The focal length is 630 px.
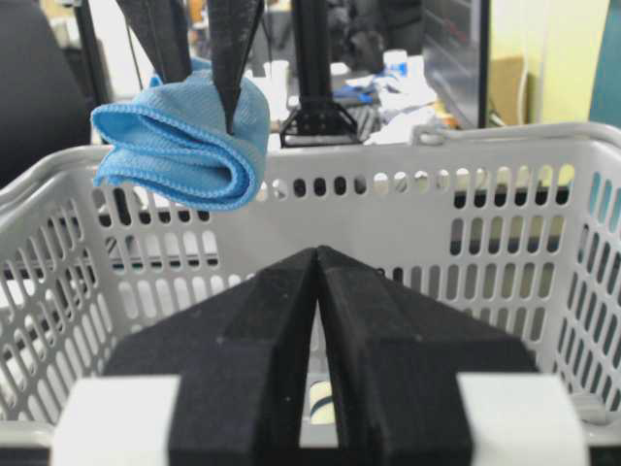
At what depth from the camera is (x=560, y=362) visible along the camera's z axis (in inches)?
17.23

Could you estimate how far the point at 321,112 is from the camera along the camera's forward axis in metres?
0.75

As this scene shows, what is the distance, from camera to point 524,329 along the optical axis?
45.8cm

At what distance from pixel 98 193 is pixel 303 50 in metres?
0.37

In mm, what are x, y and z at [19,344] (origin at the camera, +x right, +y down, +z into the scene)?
(-165, 59, 363)

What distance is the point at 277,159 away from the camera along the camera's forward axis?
413 millimetres

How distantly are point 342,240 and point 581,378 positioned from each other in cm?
18.1

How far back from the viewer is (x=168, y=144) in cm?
25.7

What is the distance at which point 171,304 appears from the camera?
47.5 centimetres

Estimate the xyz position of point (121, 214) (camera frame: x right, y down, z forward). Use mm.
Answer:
(-133, -20, 454)

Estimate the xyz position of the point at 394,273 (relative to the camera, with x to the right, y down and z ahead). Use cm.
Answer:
(6.2, 2.2, 44.8)

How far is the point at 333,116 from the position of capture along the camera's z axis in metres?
0.75

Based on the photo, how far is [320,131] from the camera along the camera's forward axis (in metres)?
0.76

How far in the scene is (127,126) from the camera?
0.26 m
